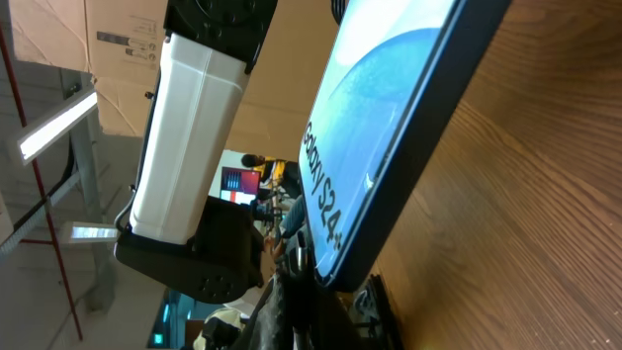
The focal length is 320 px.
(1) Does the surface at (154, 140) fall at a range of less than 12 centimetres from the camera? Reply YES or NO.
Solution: NO
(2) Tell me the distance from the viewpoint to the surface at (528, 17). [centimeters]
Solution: 36.0 centimetres
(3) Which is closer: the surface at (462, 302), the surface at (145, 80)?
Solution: the surface at (462, 302)
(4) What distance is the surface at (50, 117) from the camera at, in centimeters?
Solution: 306.8 centimetres
